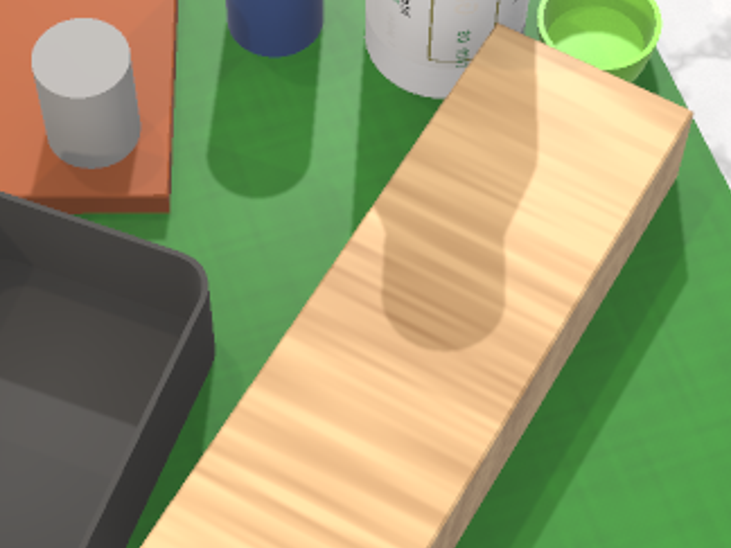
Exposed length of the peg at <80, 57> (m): 0.03
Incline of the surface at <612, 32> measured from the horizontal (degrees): 0
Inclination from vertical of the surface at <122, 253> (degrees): 0
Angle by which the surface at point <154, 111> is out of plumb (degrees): 90
